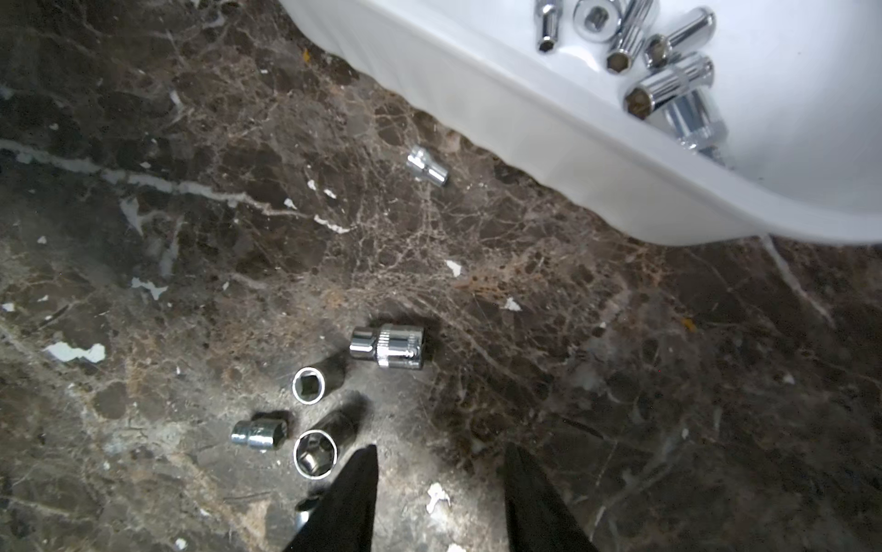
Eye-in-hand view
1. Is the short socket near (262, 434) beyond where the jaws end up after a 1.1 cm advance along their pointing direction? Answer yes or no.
yes
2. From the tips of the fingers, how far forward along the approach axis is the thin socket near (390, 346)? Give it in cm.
3.8 cm
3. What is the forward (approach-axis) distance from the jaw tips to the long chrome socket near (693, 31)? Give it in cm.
9.0 cm
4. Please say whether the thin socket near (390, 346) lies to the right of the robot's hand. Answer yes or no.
no
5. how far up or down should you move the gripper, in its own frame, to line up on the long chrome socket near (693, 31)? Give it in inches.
up: 4.6 in
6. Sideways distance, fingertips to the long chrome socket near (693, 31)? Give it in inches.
right: 4.0 in
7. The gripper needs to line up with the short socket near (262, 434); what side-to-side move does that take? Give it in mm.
left: 72 mm
